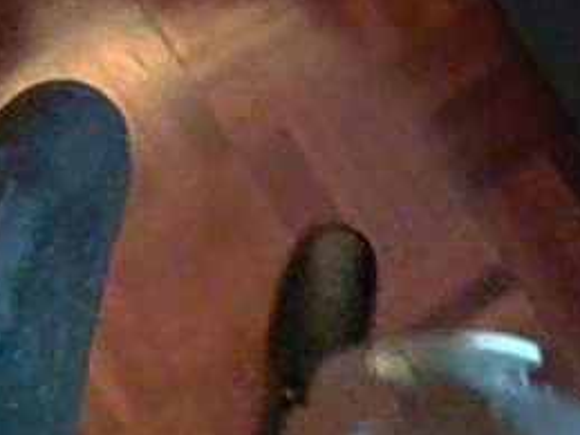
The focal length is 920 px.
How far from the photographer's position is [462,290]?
0.672m

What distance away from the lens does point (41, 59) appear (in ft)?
2.090

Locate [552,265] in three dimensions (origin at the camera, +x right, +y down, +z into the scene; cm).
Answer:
(19.2, 3.5, 67.8)

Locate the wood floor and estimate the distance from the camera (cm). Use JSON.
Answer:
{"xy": [171, 30], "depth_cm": 64.4}

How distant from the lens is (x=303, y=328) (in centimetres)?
63.9

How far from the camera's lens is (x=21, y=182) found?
0.253 feet

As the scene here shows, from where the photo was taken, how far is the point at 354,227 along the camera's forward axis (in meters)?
0.663

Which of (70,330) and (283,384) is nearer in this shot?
(70,330)

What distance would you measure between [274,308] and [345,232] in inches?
2.90

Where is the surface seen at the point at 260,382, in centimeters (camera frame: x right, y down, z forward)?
(-2.1, 11.5, 66.2)

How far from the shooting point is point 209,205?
0.653 m

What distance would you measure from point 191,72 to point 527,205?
264 mm

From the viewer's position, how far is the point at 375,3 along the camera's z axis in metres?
0.655

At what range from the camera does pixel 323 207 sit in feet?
2.165

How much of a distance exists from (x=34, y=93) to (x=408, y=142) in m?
0.580

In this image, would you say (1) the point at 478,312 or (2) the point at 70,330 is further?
(1) the point at 478,312

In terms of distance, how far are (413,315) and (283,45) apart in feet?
0.706
